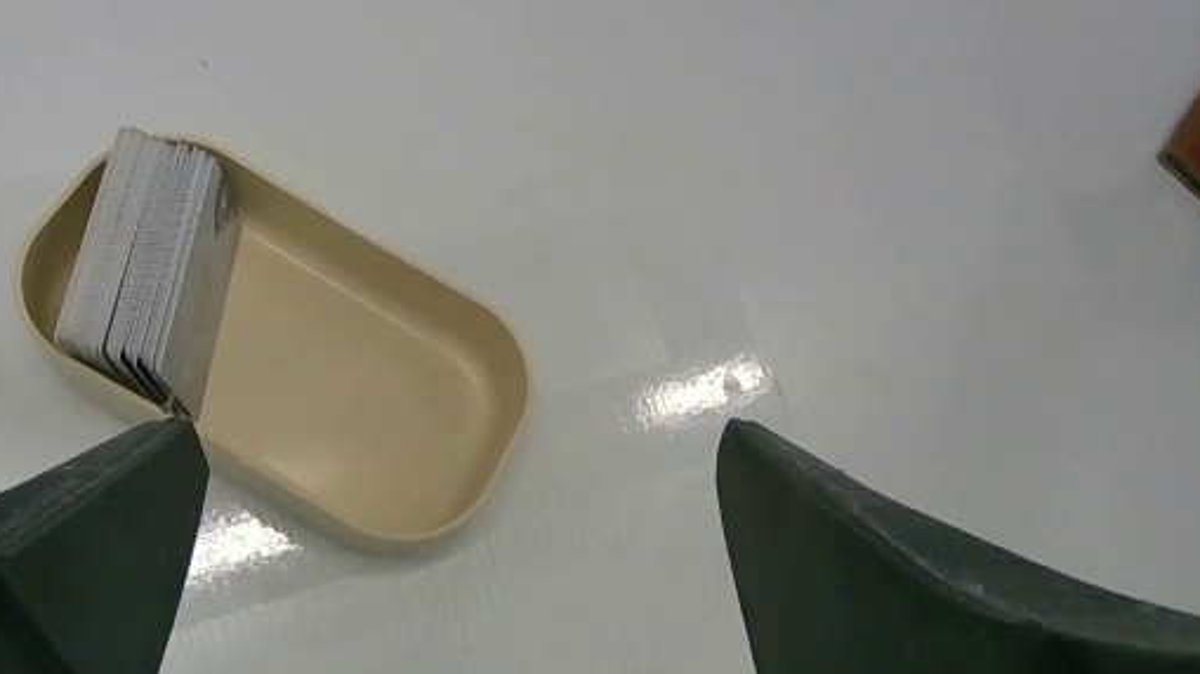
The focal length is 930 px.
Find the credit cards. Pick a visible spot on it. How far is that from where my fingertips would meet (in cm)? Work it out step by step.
Where the fingertips would meet: at (457, 430), depth ≈ 15.0 cm
Credit cards: at (152, 260), depth ≈ 31.4 cm
Ahead = object depth - fingertip depth = 31.4 - 15.0 = 16.4 cm
Right of the fingertips ≈ -10.9 cm
Down from the fingertips ≈ -4.0 cm
Straight-line distance = sqrt(ahead^2 + right^2 + down^2) = sqrt(16.4^2 + (-10.9)^2 + (-4.0)^2) = 20.1 cm
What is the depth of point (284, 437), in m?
0.360
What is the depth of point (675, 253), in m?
0.443
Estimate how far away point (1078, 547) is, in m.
0.443
